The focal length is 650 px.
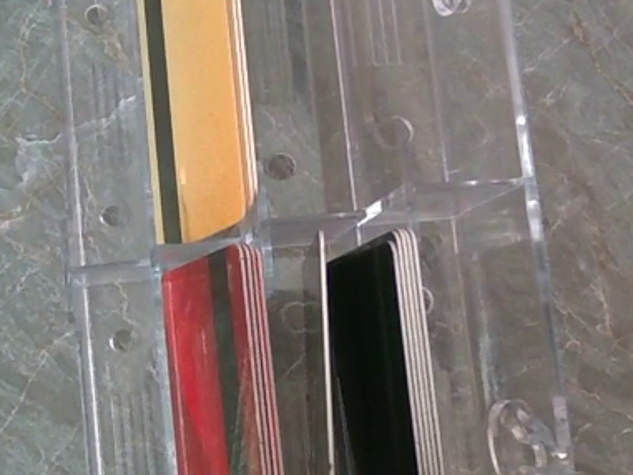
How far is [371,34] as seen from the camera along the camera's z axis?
216 millimetres

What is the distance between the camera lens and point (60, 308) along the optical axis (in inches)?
7.82

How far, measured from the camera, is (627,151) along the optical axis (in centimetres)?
21.5

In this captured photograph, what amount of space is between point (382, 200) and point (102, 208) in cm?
8.4

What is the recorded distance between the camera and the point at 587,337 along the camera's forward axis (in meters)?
0.20

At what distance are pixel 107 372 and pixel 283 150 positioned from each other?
8.5cm

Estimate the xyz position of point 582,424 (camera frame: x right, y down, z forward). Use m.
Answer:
(0.087, 0.061, 0.201)

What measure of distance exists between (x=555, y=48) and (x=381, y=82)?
0.06 metres

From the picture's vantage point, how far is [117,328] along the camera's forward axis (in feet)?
0.65

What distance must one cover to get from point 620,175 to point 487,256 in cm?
5.7

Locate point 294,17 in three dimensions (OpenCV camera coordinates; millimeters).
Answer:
(-6, -71, 216)

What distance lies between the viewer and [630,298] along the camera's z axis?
0.21m

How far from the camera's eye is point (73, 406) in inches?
7.66

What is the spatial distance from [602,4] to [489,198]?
8.4cm

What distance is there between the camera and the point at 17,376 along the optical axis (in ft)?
0.64

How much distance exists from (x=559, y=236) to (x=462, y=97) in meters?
0.06

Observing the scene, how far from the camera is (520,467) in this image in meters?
0.20

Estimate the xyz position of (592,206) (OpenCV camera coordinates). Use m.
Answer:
(0.094, -0.011, 0.211)
